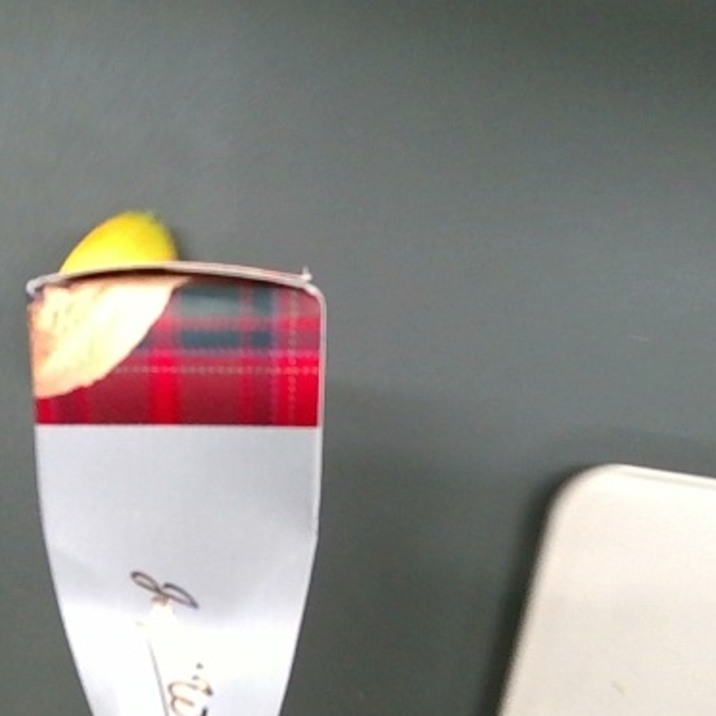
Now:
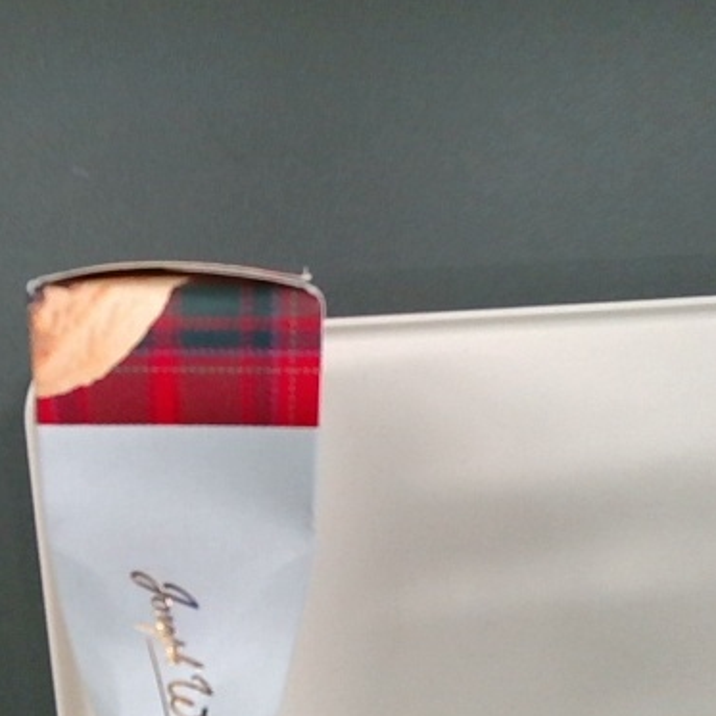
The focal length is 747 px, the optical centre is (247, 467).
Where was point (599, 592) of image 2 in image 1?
out of view
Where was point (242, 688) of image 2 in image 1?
moved
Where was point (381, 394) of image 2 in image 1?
out of view
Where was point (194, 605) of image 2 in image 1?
moved
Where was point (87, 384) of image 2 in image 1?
moved
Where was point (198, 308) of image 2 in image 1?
moved
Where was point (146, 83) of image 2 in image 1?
out of view
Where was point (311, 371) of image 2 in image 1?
moved
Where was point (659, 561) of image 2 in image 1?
out of view
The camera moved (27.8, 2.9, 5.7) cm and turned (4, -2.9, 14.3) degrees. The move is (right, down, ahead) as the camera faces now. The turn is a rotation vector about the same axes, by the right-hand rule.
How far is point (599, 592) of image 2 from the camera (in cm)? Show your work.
Match in image 1: out of view, so can't triangulate
Depth by eye ~ 34.2 cm
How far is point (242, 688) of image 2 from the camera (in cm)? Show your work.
Match in image 1: it moved, so can't triangulate
Depth by eye ~ 11.1 cm
